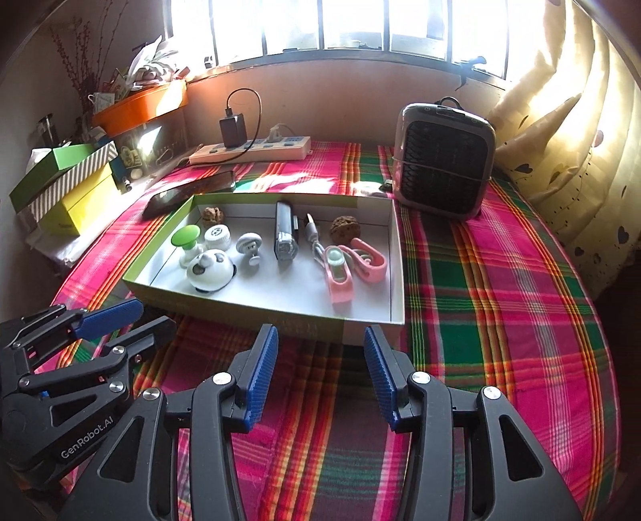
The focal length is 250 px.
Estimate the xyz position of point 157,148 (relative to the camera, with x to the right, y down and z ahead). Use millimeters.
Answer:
(-405, -303, 467)

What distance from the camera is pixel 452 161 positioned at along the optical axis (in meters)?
0.219

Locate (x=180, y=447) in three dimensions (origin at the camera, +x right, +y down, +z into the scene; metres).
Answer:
(-0.095, 0.122, 0.116)

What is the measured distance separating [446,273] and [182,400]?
229 mm

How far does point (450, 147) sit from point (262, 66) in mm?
482

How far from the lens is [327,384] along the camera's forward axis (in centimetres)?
15.3

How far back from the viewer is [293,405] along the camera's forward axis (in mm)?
143

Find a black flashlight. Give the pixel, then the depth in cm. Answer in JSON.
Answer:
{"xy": [285, 231], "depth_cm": 22.1}

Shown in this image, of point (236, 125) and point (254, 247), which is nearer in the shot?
point (254, 247)

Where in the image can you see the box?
[372,321]

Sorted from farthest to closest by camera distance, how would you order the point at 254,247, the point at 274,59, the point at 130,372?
the point at 274,59 → the point at 254,247 → the point at 130,372

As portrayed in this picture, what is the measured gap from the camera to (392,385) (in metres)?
0.072

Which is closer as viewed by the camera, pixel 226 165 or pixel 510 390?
pixel 510 390

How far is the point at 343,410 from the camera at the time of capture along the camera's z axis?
0.458 feet

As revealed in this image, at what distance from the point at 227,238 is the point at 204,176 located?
25.2 centimetres

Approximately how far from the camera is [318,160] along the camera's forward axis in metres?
0.413

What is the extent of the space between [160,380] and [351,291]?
168mm

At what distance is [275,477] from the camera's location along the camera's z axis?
108 millimetres

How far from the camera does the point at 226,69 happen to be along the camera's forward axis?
43.6 centimetres
